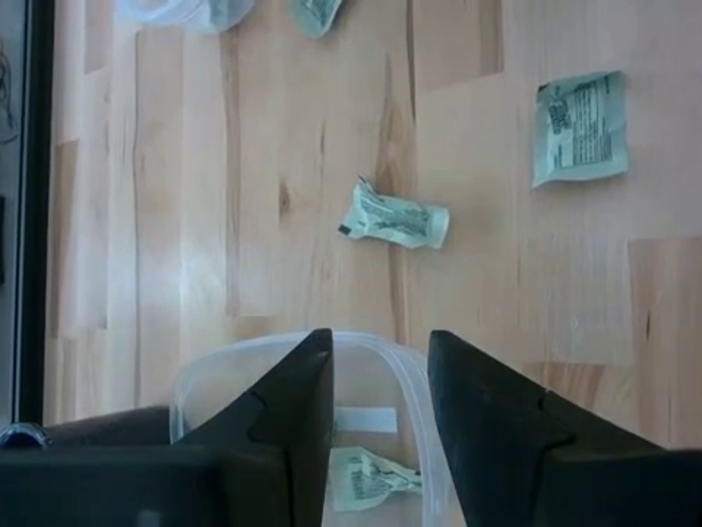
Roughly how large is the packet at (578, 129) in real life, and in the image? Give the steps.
True size ≈ 4.2 cm
Opposite edges: (575, 78), (581, 181)
Size in pixels = √((581 - 575)² + (181 - 78)²) = 103 px
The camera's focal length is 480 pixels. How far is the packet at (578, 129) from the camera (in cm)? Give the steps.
Depth = focal length · true size / size in pixels = 480 · 4.2 / 103 = 19.6 cm
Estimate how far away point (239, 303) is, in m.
0.292
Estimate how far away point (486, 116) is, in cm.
21.4
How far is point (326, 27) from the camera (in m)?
0.260
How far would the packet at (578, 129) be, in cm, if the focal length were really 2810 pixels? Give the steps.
Depth = focal length · true size / size in pixels = 2810 · 4.2 / 103 = 114.6 cm
